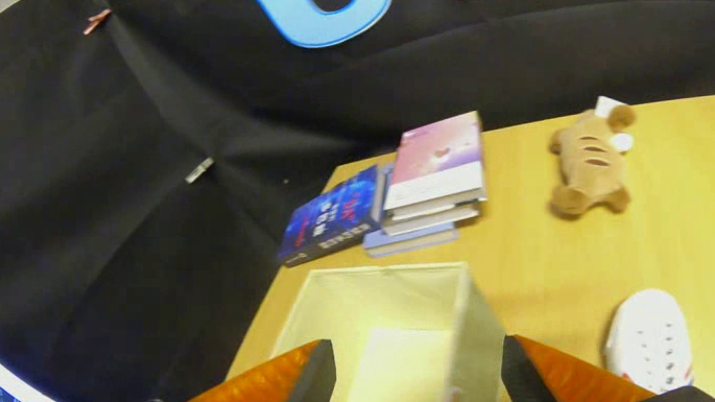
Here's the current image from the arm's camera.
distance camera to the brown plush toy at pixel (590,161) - 41.9 cm
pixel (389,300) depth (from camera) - 38.6 cm
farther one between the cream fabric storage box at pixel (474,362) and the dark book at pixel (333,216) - The dark book
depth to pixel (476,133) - 58.0 cm
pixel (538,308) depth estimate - 36.8 cm
